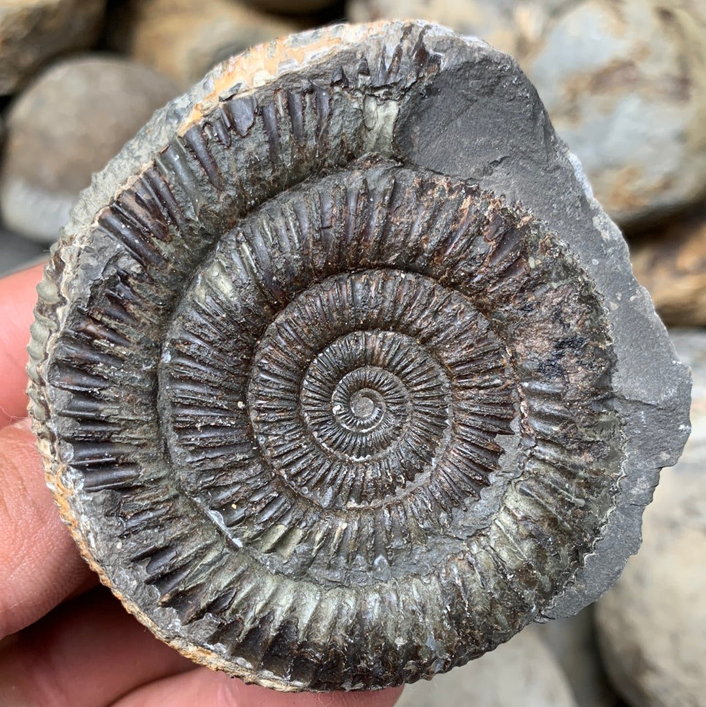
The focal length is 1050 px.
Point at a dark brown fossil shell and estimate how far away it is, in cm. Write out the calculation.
Location: (352, 364)
Edge pixels: (342, 27), (362, 686)
Span in pixels = sqrt((362 - 342)**2 + (686 - 27)**2) = 659 px
Real span ~ 7.4 cm
Depth = focal length * real span / span in pixels = 1050 * 7.4 / 659 = 11.8 cm
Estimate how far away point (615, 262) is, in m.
0.125
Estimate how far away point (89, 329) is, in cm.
11.5
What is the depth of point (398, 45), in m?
0.119
